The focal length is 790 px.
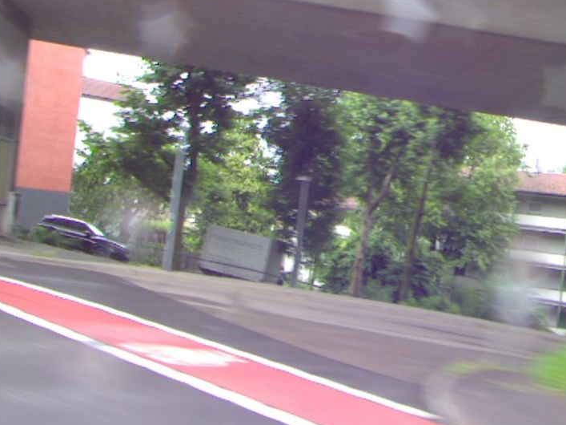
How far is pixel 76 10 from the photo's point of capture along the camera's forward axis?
23679 mm

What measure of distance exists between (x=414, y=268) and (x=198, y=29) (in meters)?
23.0

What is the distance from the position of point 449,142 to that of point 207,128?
37.3 feet

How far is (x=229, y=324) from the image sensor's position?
13.0 m

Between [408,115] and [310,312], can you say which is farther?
[408,115]

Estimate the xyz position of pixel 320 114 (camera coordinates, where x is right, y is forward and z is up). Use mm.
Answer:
(1728, 34922, 4162)

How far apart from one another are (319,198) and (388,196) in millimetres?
9871

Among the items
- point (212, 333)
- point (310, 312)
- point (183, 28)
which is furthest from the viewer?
point (183, 28)

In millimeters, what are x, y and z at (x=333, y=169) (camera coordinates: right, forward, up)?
(2346, 35625, 1841)

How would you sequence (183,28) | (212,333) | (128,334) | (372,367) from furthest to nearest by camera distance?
1. (183,28)
2. (212,333)
3. (372,367)
4. (128,334)

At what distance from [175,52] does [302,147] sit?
29.0ft

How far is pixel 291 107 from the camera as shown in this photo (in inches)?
1406

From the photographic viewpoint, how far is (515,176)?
174 ft

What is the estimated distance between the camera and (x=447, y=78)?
25.3 m

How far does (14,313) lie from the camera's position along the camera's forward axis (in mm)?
10593

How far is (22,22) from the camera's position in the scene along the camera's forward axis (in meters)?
25.1

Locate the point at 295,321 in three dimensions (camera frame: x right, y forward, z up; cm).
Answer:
(27, 1546, -204)

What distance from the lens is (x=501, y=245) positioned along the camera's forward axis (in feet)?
180

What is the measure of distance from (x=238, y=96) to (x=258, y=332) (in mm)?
24667

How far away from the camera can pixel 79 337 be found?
31.1 feet

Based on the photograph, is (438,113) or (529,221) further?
(529,221)

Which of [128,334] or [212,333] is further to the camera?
[212,333]

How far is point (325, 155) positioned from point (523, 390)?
27.0 meters
